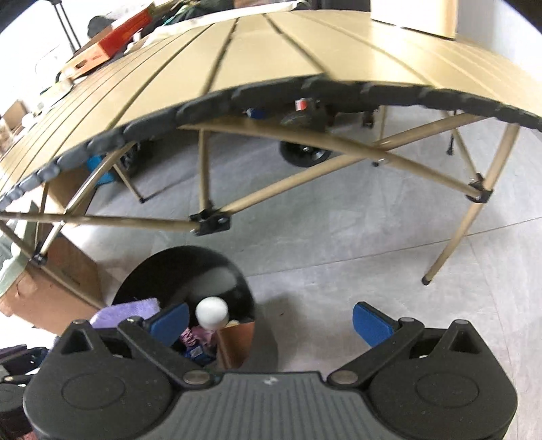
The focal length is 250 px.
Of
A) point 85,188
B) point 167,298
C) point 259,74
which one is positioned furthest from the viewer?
point 167,298

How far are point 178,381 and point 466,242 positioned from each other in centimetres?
76.7

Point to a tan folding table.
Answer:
(271,58)

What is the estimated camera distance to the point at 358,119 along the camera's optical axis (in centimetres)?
92.1

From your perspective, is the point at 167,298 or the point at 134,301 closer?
the point at 134,301

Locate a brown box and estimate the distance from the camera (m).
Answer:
(237,341), 0.400 m

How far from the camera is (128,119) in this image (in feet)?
0.352

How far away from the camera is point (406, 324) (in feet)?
0.267

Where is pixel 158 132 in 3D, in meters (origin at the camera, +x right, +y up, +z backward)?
(-0.058, 0.056, -0.110)

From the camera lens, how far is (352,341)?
487mm

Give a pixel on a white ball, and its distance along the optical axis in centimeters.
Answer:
(211,312), 44.8 centimeters

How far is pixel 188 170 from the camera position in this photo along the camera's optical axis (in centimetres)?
87.7

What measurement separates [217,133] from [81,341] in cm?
106.3

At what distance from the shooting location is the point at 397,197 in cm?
67.4

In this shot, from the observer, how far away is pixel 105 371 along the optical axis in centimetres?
4.9

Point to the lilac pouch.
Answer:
(128,310)

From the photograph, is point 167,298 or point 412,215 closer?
point 167,298

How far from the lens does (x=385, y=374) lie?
0.054 m

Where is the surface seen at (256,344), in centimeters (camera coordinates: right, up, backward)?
(-1.9, -11.7, -27.6)

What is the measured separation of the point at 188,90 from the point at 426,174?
0.847 ft

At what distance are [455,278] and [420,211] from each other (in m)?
0.224
